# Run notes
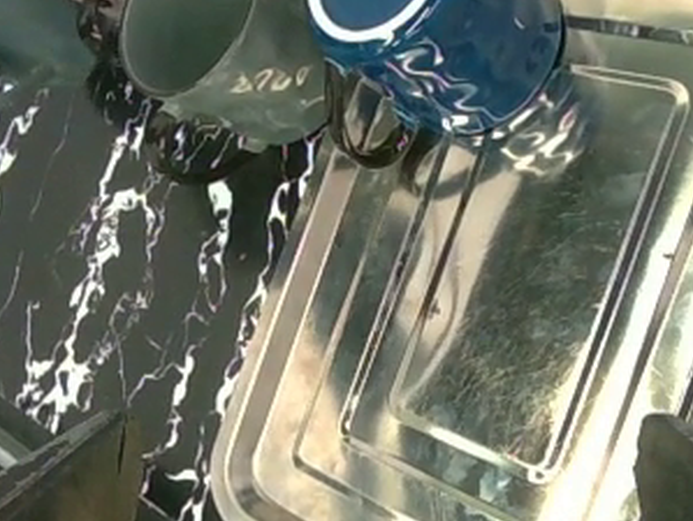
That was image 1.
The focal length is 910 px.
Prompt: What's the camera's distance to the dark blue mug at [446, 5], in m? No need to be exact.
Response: The camera is 0.36 m from the dark blue mug at [446, 5].

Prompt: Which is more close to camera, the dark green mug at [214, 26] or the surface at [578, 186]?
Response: The surface at [578, 186] is the nearer one.

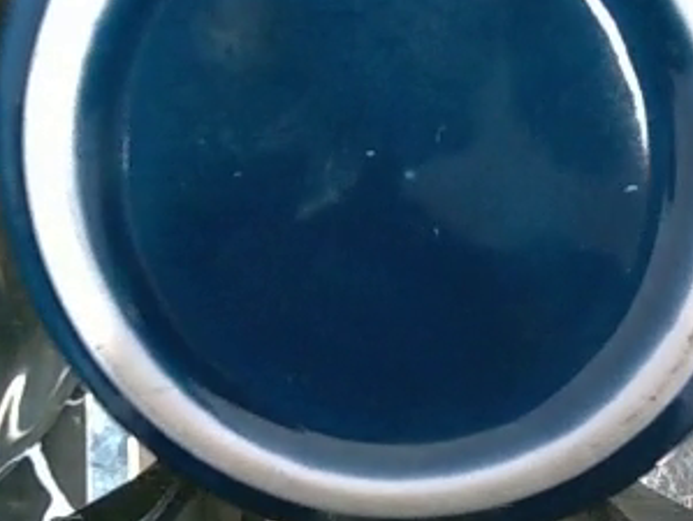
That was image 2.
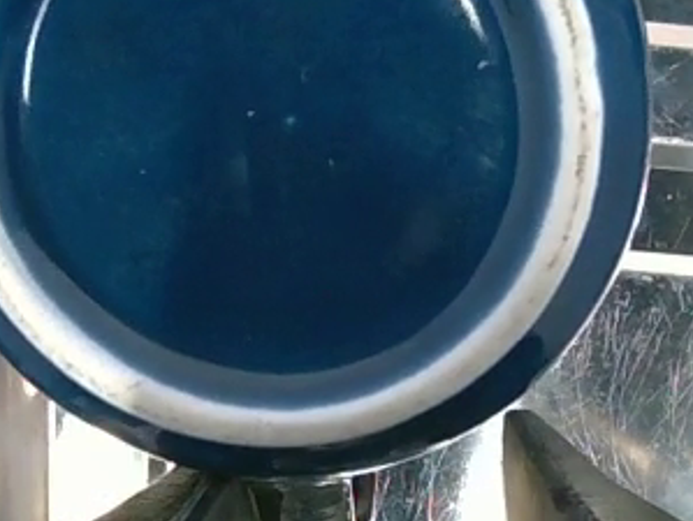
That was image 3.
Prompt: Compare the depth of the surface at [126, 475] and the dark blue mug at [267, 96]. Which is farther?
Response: The surface at [126, 475], by depth.

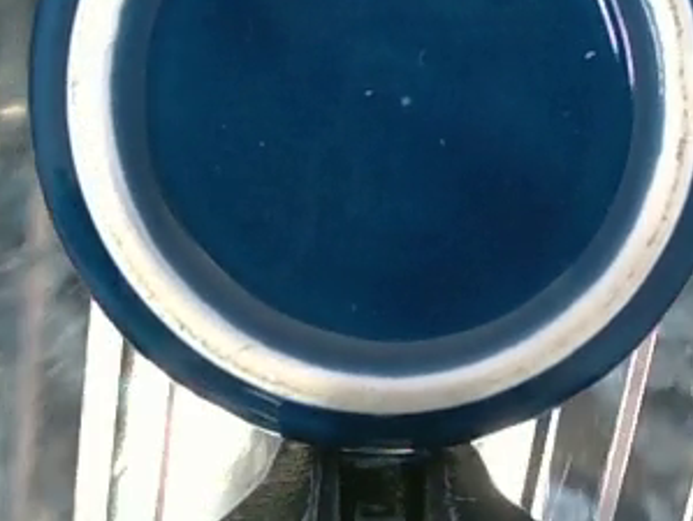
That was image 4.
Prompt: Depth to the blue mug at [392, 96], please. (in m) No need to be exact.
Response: Depth: 0.10 m.

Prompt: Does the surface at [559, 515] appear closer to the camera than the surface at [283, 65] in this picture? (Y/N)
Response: N.

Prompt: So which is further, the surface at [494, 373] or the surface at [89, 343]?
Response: Farther: the surface at [89, 343]

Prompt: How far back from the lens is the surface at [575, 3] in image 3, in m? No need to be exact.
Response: About 0.09 m from the camera.

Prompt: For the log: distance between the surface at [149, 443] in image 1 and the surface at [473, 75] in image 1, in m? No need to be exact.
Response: The distance is about 0.28 m.

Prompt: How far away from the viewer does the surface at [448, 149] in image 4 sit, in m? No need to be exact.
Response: Close to 0.10 m.

